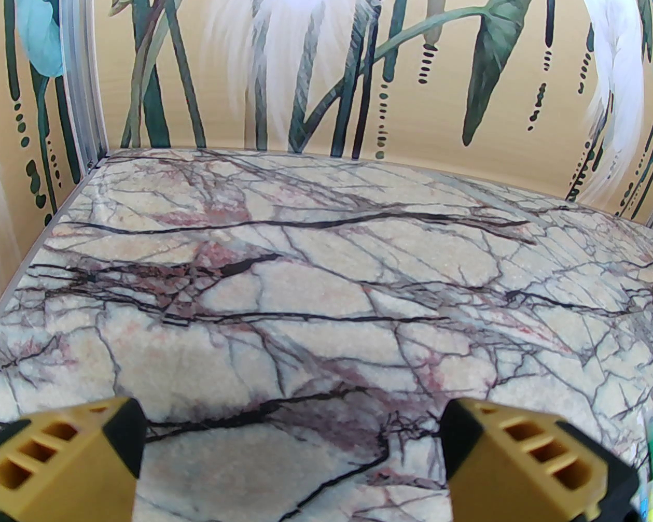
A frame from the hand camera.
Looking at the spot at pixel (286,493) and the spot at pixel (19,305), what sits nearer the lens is the spot at pixel (286,493).
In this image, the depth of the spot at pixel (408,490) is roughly 15.6 cm.
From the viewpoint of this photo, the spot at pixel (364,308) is 24.8 cm away.
